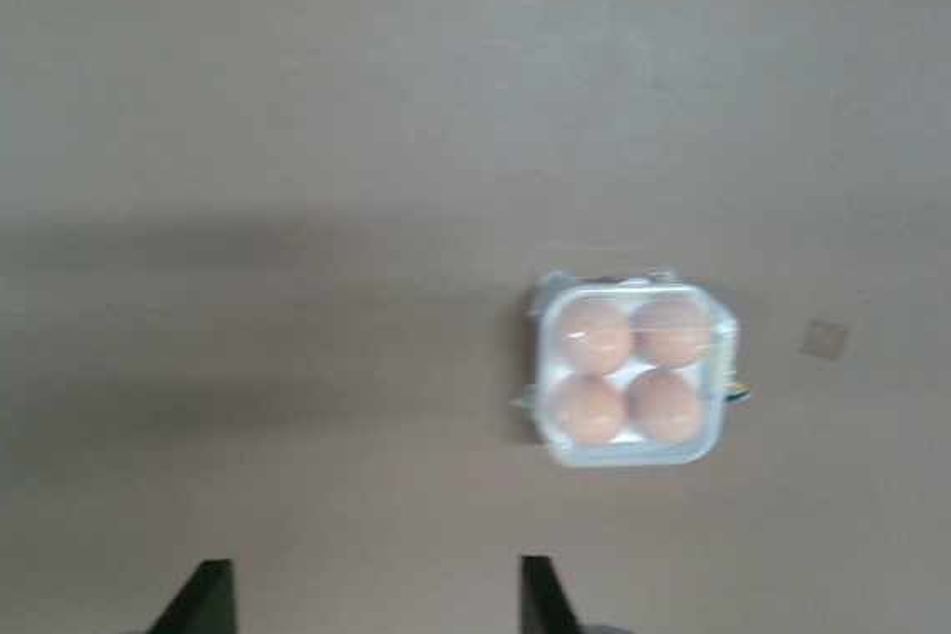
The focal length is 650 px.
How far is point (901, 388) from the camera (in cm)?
43.6
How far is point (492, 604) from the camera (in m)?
0.457
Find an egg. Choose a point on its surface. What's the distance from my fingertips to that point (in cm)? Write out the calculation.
Where the fingertips would meet: at (378, 583), depth ~ 16.4 cm
Egg: at (666, 406), depth ~ 36.7 cm
Ahead = object depth - fingertip depth = 36.7 - 16.4 = 20.3 cm
Right of the fingertips ~ 15.0 cm
Down from the fingertips ~ -2.3 cm
Distance = sqrt(ahead**2 + right**2 + down**2) = sqrt(20.3**2 + 15.0**2 + (-2.3)**2) = 25.3 cm
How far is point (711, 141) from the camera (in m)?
0.379
